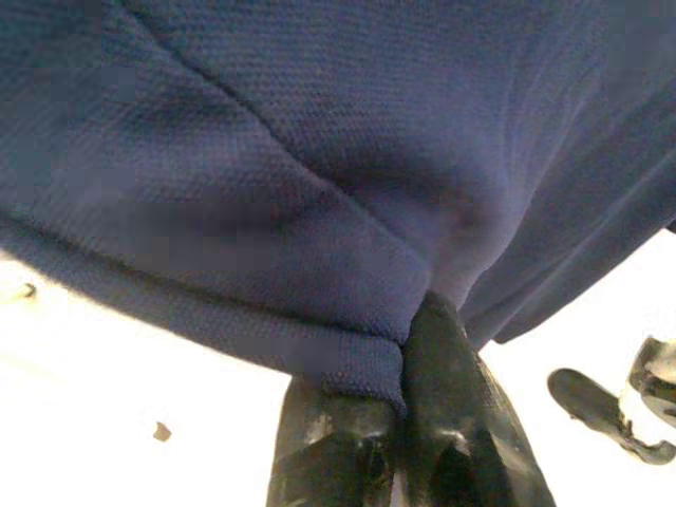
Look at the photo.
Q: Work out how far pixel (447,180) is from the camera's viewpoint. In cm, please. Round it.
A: 7 cm
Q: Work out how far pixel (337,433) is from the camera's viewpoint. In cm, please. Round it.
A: 6 cm
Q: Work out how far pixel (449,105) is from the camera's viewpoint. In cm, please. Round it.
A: 7 cm
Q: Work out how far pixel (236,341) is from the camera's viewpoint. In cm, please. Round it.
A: 6 cm
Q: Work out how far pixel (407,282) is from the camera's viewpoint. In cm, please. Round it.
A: 7 cm
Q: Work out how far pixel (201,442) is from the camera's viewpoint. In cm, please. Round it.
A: 76 cm
